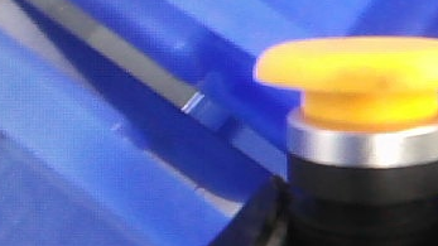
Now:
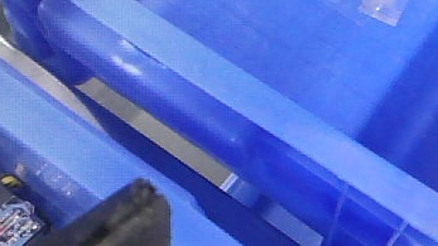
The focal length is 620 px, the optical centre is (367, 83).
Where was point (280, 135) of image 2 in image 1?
[239, 42]
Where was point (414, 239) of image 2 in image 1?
hidden
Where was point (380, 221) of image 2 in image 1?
hidden
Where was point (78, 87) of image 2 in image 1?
out of view
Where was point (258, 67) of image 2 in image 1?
out of view
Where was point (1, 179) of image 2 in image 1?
out of view
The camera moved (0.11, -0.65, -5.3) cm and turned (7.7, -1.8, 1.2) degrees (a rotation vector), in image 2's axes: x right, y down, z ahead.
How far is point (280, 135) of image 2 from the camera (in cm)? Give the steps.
Same point in image 1: (239, 42)
Lens distortion: small
Corrected for the turn = (239, 42) rotated by (-7.7, 1.8, -1.2) degrees = (259, 128)
Parallax in x = 259 − 280 = -21 px
Pixels from centre = 259 − 367 = -108 px
Depth = (focal length × move right − pixels from centre × move ahead) ÷ parallax = (620 × 0.11 − (-108) × (-5.3)) ÷ (-21) = (68.2 − 572.4) ÷ (-21) = -504.2 ÷ (-21) = 24.0 cm
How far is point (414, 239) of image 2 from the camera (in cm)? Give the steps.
Same point in image 1: hidden, so can't triangulate
Depth by eye ≈ 23.9 cm
